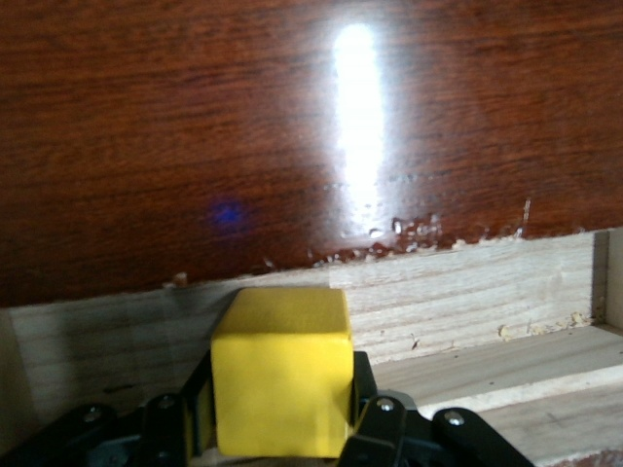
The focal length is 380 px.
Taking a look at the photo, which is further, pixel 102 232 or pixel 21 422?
pixel 21 422

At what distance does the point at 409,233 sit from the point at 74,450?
0.10 meters

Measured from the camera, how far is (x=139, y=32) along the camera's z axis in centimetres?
7.9

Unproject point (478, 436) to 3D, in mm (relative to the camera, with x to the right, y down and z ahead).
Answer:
(44, 53, 99)

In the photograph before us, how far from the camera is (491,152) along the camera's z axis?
9.5 cm

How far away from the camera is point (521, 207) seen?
0.322 ft

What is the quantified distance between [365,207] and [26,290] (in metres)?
0.08

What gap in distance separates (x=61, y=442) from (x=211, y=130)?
3.52 inches

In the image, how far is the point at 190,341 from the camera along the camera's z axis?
0.18 metres

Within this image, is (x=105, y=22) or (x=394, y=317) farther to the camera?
(x=394, y=317)

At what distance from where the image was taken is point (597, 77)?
0.319 ft

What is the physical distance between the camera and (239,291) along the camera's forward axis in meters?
0.17

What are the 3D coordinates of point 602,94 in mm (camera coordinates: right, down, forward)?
(76, -37, 98)

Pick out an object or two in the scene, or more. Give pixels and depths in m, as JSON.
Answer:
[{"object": "block", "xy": [282, 364], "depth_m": 0.128}]

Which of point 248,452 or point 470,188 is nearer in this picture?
point 470,188

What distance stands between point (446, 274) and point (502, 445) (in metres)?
0.10

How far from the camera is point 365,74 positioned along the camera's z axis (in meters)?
0.09

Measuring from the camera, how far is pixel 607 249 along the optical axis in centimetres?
20.5
